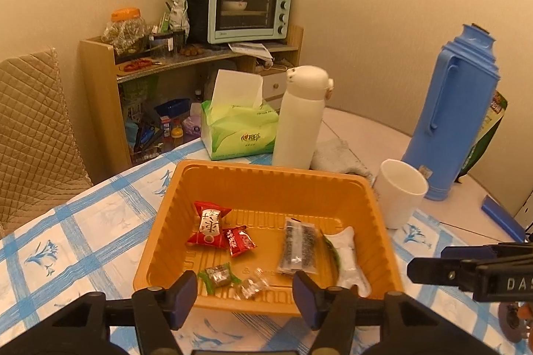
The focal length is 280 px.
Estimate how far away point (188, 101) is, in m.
1.138
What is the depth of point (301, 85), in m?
0.354
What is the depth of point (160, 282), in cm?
26.4
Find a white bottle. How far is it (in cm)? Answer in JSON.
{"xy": [308, 83], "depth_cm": 35.1}
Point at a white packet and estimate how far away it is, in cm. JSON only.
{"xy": [341, 243], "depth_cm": 35.0}
